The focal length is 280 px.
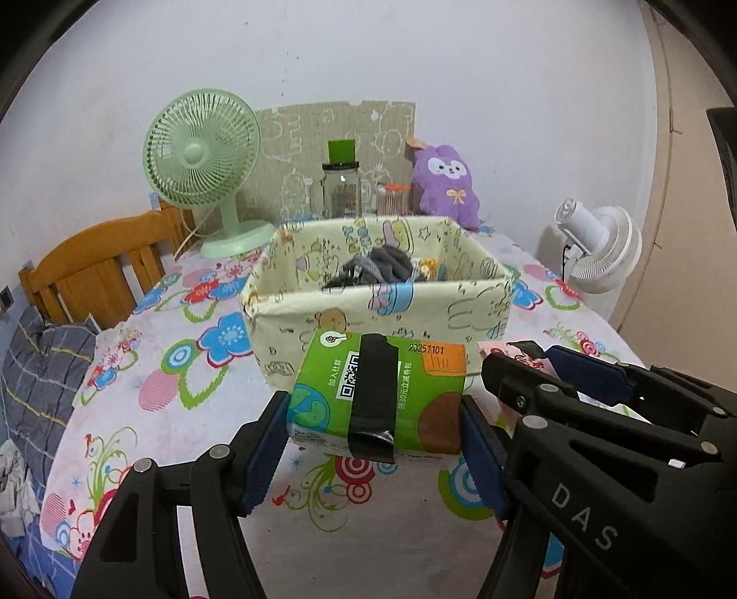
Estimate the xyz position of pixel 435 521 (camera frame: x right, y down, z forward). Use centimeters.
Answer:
(4.1, 12.7, 14.5)

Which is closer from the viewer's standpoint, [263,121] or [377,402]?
[377,402]

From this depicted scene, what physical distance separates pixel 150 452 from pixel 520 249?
0.631 meters

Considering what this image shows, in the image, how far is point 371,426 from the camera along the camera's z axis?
0.335ft

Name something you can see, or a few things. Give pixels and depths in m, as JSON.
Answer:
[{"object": "green tissue pack", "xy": [378, 396], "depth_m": 0.111}]

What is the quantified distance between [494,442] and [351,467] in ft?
0.431

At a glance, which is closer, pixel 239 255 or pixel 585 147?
pixel 239 255

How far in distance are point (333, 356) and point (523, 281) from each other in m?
0.365

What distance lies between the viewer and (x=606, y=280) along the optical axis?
0.560 meters

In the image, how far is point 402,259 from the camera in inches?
9.47

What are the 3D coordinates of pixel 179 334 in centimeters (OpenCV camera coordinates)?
(-24.2, 1.5, 29.9)

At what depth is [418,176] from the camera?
55.6cm

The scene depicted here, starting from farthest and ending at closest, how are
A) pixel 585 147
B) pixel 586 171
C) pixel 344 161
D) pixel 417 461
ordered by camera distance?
pixel 586 171 → pixel 585 147 → pixel 344 161 → pixel 417 461

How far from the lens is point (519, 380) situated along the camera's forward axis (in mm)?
99

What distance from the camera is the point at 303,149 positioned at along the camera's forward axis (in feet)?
1.798

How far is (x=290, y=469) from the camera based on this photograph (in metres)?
0.176

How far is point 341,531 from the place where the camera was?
14.2cm

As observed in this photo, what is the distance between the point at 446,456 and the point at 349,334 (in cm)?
6.9
